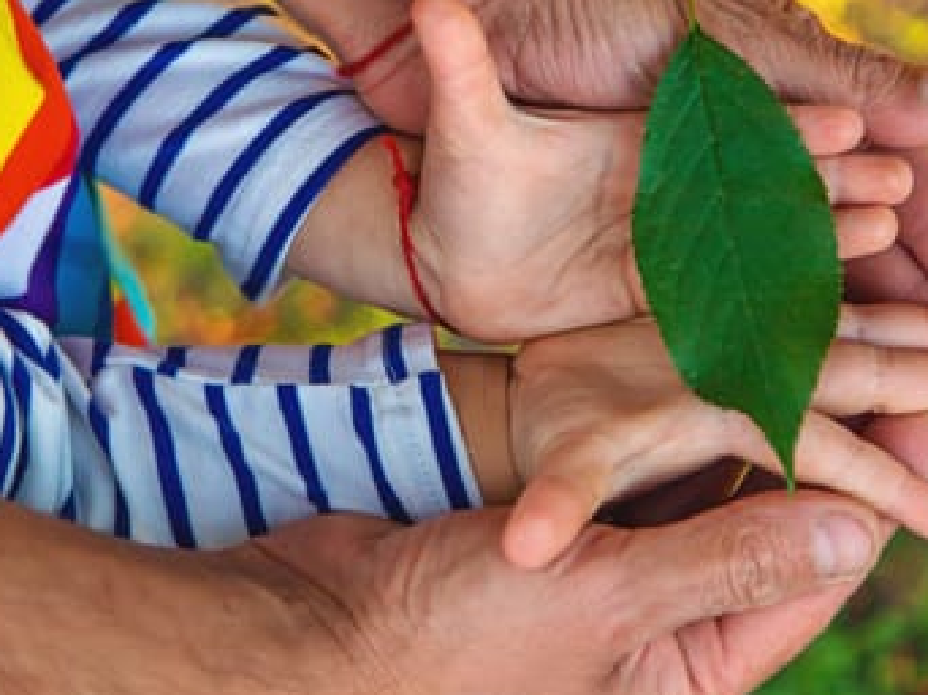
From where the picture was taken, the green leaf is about 687 millimetres away.
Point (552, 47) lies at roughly 752 millimetres from the camera.
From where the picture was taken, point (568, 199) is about 733 millimetres away.
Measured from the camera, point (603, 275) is 740 millimetres away.
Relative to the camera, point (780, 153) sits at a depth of 696 millimetres.
